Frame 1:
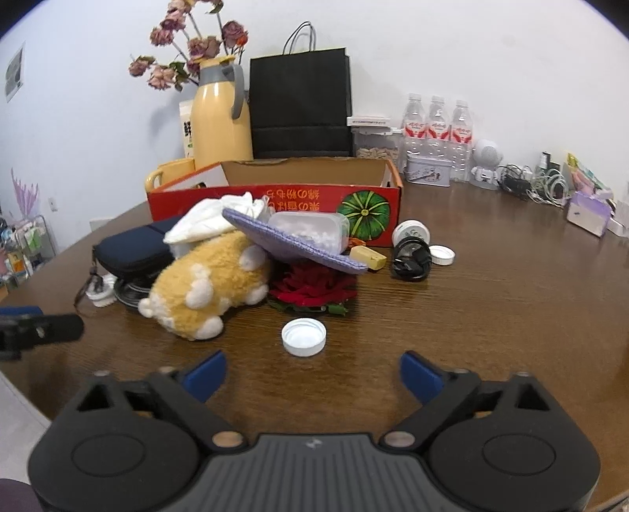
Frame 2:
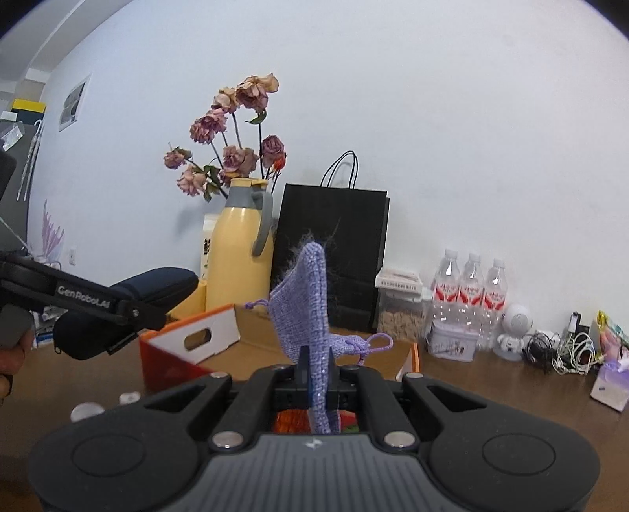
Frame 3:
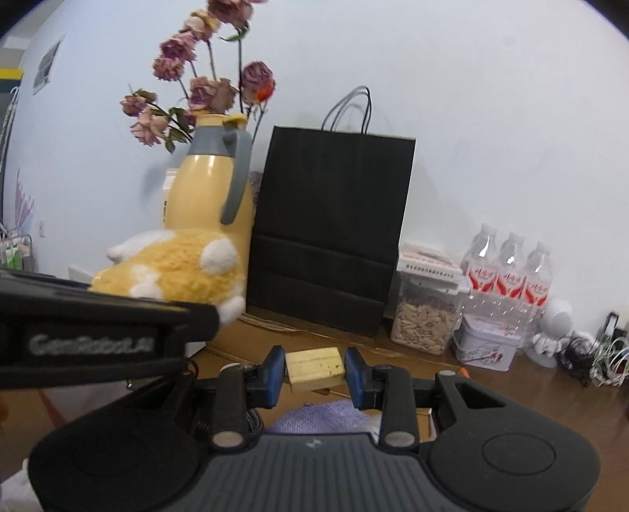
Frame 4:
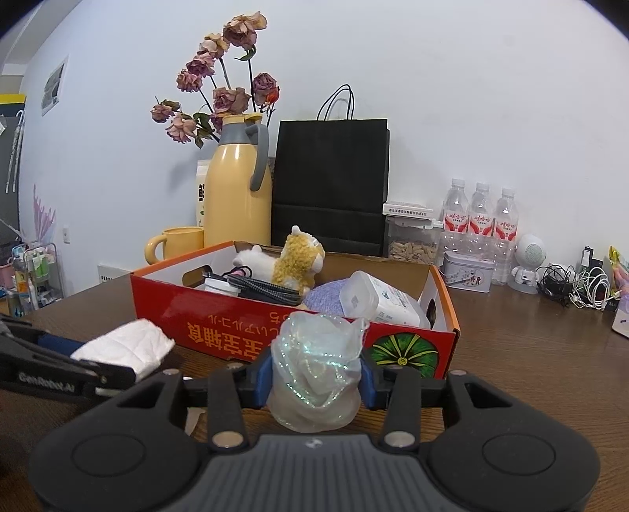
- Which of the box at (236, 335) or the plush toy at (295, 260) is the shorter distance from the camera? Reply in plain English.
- Should be the box.
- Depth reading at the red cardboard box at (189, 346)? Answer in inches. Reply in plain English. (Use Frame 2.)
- Depth: 16.1 inches.
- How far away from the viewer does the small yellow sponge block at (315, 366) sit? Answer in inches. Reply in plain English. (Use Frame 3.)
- About 4.9 inches.
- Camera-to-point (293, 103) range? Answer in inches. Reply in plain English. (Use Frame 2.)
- The depth is 29.0 inches.
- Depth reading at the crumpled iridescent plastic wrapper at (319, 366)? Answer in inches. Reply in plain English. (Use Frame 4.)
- About 4.4 inches from the camera.
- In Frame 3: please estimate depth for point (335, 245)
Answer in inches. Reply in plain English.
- Maybe 18.5 inches.
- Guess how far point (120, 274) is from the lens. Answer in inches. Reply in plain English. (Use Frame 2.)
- 42.4 inches.
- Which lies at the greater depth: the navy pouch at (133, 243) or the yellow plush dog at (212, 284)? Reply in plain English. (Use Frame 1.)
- Farther: the navy pouch
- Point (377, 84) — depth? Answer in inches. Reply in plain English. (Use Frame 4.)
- About 23.2 inches.
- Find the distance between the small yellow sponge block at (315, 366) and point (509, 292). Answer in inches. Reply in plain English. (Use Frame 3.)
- They're about 19.0 inches apart.
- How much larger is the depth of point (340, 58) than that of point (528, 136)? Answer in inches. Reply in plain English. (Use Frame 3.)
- Point (340, 58) is 2.8 inches farther back.
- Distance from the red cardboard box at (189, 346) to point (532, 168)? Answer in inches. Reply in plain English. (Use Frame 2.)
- That's roughly 33.8 inches.
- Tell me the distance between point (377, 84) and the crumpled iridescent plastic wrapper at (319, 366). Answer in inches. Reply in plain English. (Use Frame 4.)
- It comes to 28.6 inches.
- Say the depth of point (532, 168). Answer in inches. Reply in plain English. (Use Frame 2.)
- 21.8 inches.
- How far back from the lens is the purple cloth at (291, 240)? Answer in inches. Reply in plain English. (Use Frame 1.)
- Around 6.5 inches.
